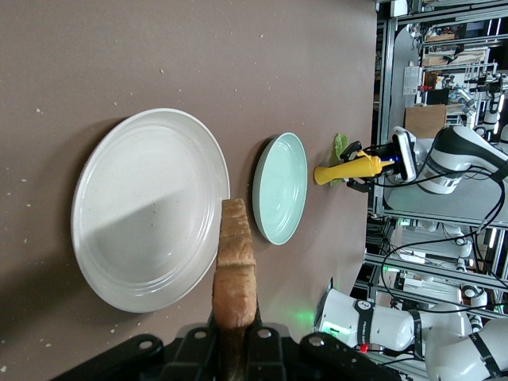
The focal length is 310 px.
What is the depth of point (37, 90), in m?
0.217
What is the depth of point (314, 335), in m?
0.112
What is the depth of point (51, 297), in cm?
24.1
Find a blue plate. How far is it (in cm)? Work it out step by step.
Position in the image: (279, 186)
Opposite edges: (279, 136), (279, 244)
Apparent size = 244 - 136 = 108 px
Actual size ≈ 19.5 cm
Distance = focal length * actual size / apparent size = 310 * 19.5 / 108 = 56.0 cm
